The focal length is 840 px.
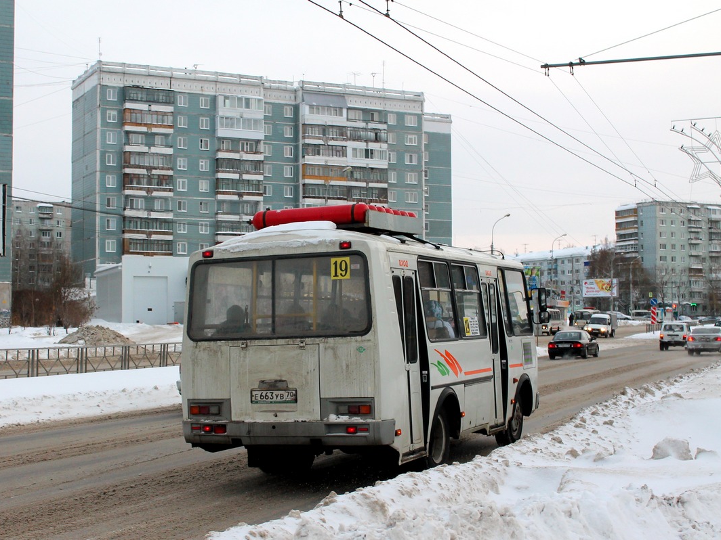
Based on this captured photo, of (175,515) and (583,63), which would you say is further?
(583,63)

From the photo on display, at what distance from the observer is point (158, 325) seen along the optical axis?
66.6 m

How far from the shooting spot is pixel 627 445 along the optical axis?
10.7 m

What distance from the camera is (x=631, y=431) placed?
1189 cm

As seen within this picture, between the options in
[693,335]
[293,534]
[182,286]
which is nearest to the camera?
[293,534]

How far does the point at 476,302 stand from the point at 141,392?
36.9 ft

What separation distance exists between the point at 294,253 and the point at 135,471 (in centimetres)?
340

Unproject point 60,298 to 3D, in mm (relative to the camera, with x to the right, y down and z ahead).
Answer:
(-22557, 2117, 63099)

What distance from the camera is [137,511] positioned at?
7624 millimetres

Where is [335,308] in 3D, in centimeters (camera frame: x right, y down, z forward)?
(-26, 39, 847)

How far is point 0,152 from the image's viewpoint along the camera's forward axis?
57.3 metres

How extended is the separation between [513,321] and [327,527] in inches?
279

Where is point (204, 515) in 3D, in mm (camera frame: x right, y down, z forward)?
(-1391, 2198, 7502)

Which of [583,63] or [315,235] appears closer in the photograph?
[315,235]

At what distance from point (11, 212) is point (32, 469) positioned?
74.2 meters

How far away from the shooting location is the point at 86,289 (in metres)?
77.6

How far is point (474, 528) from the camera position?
5655 millimetres

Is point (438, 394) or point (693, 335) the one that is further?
point (693, 335)

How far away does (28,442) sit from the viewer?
1268cm

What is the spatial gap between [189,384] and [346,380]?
5.79 feet

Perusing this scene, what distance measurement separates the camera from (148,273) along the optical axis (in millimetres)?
68591

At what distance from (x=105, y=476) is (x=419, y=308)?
404 centimetres

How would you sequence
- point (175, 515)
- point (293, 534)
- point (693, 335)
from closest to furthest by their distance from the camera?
point (293, 534) < point (175, 515) < point (693, 335)
